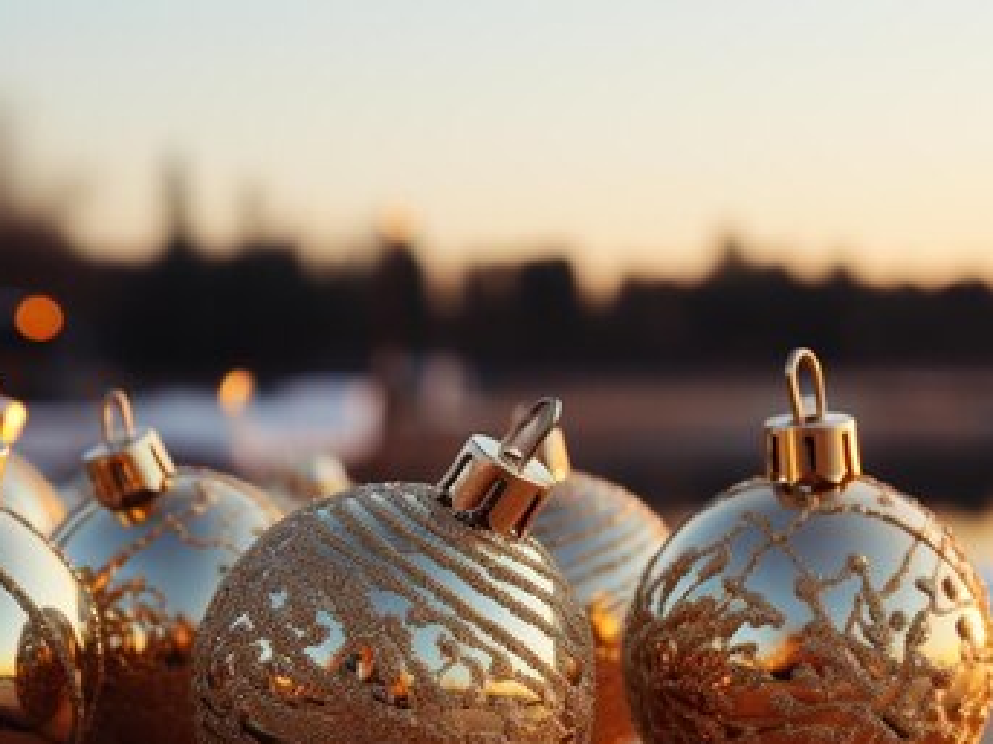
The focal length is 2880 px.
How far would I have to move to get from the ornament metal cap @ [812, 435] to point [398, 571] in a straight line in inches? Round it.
About 3 inches apart.
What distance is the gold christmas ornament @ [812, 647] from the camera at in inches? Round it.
Somewhere near 21 inches.
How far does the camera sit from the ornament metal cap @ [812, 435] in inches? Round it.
21 inches or so.
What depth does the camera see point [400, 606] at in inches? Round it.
It's about 20 inches away.
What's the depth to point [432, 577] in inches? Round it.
20 inches or so.
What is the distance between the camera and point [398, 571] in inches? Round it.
Close to 20 inches.
